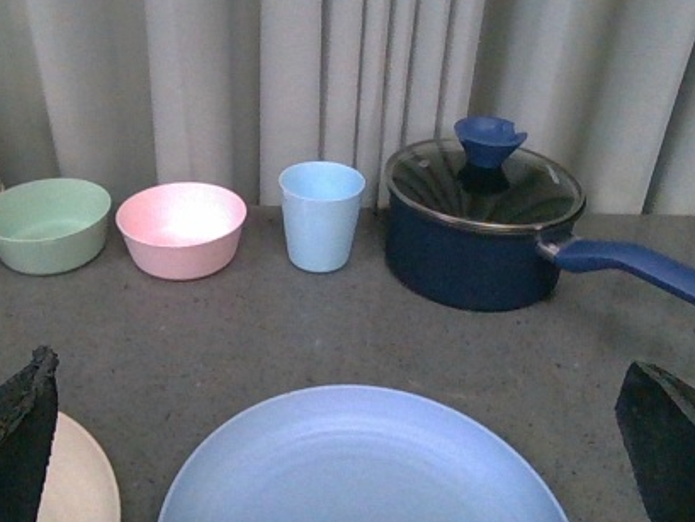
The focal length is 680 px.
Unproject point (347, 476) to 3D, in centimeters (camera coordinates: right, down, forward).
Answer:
(-0.1, 13.3, 42.5)

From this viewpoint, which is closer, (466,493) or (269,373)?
(466,493)

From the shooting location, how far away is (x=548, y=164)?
24.70 inches

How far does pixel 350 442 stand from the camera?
443 millimetres

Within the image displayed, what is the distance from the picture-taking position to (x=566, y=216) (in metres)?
0.552

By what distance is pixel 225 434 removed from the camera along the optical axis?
0.413 meters

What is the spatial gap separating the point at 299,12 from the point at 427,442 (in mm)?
378

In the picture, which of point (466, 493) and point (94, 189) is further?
point (94, 189)

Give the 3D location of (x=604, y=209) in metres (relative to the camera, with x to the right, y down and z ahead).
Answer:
(0.273, -0.056, 0.753)

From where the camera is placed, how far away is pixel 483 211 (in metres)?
0.549

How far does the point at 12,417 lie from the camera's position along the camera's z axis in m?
0.081

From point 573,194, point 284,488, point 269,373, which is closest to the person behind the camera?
point 284,488

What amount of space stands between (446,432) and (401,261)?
0.632 feet

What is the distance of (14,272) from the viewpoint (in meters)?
0.583

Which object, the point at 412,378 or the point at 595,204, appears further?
the point at 595,204

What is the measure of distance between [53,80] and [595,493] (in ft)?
1.872

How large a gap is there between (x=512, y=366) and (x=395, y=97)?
27.5 centimetres

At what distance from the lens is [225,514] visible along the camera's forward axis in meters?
0.390

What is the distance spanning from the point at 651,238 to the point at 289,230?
14.64 inches

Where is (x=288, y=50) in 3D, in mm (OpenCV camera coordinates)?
(-55, -194, 612)

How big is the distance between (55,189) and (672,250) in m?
0.611

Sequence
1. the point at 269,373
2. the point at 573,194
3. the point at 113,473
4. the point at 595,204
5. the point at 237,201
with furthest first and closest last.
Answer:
the point at 595,204, the point at 237,201, the point at 573,194, the point at 269,373, the point at 113,473

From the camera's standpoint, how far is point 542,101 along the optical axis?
66.1 centimetres
